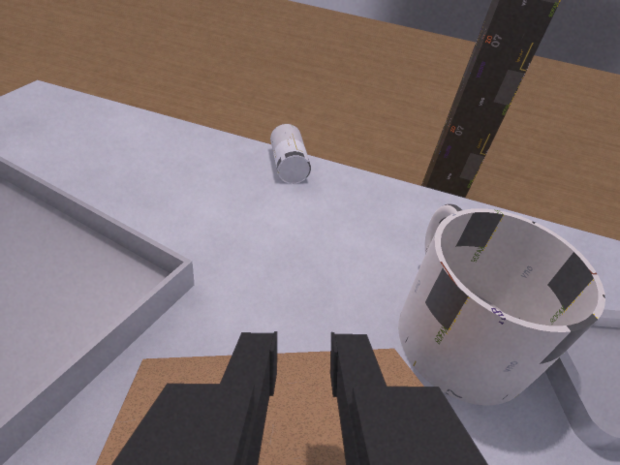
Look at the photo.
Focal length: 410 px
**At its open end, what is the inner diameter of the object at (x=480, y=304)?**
3.5 inches

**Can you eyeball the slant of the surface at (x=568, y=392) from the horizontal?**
90 deg

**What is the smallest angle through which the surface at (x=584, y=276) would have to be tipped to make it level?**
90 deg

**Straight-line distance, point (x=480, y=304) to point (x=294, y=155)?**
9.1 inches

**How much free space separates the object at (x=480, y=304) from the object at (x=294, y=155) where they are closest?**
5.3 inches

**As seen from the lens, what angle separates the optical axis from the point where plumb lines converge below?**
48 deg

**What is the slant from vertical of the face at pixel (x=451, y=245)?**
0 deg

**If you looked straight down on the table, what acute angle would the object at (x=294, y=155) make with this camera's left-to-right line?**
80 deg

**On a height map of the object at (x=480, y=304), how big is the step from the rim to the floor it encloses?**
3.0 inches

